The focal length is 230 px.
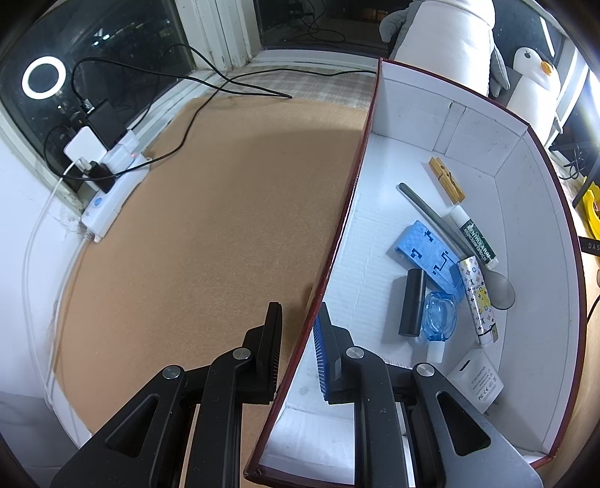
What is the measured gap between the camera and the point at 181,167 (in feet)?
0.820

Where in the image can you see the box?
(338, 225)

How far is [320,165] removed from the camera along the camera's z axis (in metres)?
0.230

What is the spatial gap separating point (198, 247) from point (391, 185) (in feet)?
0.643

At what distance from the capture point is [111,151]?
20.7 centimetres

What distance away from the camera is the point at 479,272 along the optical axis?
5.99 inches

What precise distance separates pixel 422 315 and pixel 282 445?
5.70 inches

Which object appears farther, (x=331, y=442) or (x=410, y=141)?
(x=410, y=141)

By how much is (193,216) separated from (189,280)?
69 millimetres

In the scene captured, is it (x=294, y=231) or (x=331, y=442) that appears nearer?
(x=331, y=442)

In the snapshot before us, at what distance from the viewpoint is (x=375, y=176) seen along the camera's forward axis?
21.6 cm

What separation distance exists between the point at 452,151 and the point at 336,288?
0.741ft

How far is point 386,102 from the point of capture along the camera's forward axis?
202 mm

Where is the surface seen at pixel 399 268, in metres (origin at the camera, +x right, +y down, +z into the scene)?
(0.085, 0.016, 0.176)

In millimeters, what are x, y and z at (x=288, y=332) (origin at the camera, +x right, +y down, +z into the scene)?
(-6, 62, 165)

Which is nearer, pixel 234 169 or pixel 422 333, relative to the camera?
pixel 422 333

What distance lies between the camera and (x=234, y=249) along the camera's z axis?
0.645 ft

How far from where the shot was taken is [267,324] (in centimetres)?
9.7
